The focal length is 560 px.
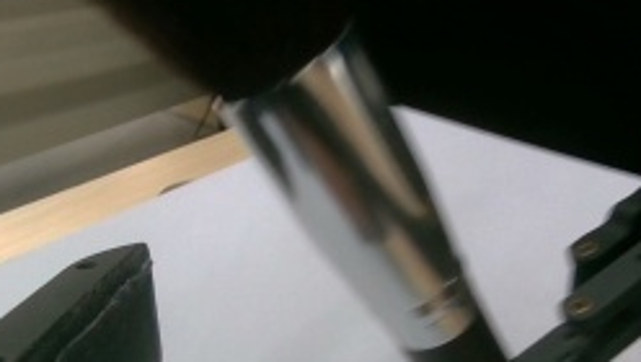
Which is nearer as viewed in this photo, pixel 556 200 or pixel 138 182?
pixel 556 200

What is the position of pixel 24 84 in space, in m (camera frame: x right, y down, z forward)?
(-0.728, -0.235, 1.443)

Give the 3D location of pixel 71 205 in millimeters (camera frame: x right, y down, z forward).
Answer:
(-203, 21, 469)

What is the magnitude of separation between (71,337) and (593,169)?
0.49 m

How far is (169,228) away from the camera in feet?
1.31

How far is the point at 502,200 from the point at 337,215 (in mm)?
396

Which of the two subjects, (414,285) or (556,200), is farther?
(556,200)

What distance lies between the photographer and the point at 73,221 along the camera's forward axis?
447 mm

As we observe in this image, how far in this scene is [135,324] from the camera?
9.9 cm

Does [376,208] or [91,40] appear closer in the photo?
[376,208]

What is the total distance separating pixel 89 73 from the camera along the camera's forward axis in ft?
5.15

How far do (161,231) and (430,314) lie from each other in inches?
13.72

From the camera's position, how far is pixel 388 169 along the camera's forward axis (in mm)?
64

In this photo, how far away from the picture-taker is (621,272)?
13.7 centimetres

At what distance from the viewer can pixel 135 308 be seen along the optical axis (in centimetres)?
9.9

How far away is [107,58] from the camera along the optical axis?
1597 millimetres

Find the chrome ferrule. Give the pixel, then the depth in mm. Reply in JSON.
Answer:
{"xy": [357, 208], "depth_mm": 64}

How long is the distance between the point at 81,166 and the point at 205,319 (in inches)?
61.52
